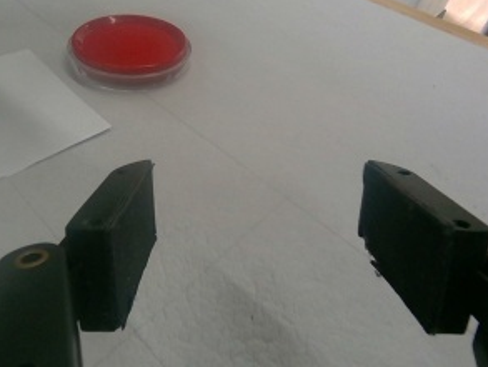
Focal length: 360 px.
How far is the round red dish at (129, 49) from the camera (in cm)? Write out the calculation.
Real size ~ 7.4 cm
Opposite edges: (70, 50), (189, 50)
Size in the image = 189 - 70 = 119 px
Depth = focal length * real size / size in the image = 360 * 7.4 / 119 = 22.4 cm
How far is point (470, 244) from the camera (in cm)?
6.1
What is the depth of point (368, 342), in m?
0.134
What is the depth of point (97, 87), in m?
0.224
